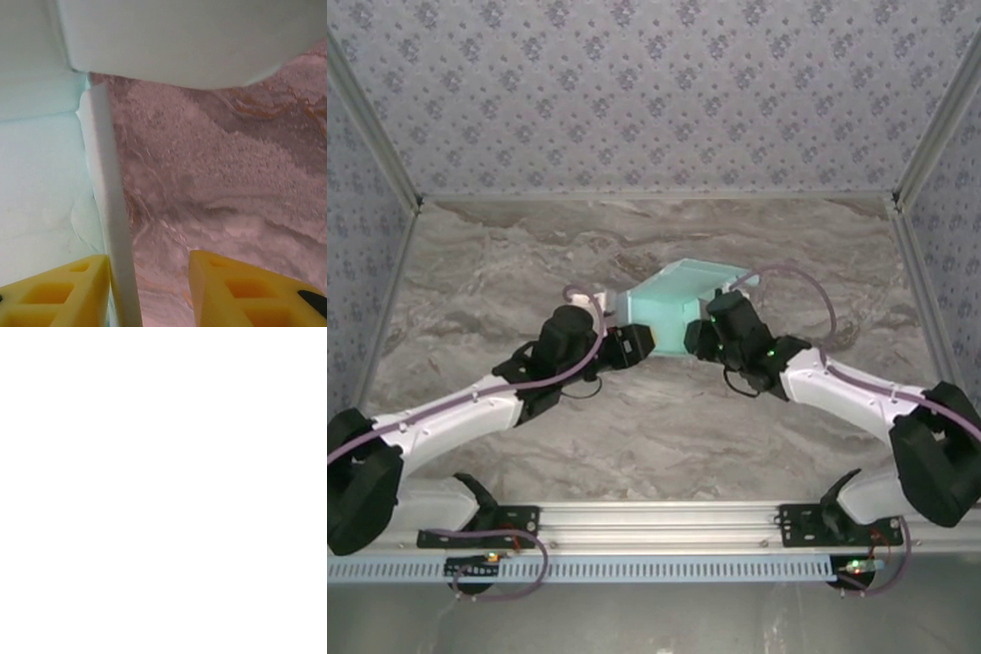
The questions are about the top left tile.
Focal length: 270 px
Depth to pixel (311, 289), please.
The camera is separated from pixel (311, 289) by 6.7 cm.
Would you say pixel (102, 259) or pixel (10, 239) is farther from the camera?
Ranking pixel (102, 259) and pixel (10, 239) by depth, the farther comes out as pixel (10, 239).
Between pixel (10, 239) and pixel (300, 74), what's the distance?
Taking depth into account, pixel (10, 239) and pixel (300, 74) are 20.3 cm apart.
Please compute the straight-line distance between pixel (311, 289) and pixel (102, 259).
The actual distance between pixel (311, 289) and pixel (102, 259) is close to 5.8 cm.
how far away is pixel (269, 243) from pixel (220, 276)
Pixel (220, 276) and pixel (269, 243) sit about 11.4 cm from each other.
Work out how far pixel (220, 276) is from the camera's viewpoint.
Pixel (220, 276) is at a depth of 7.3 cm.
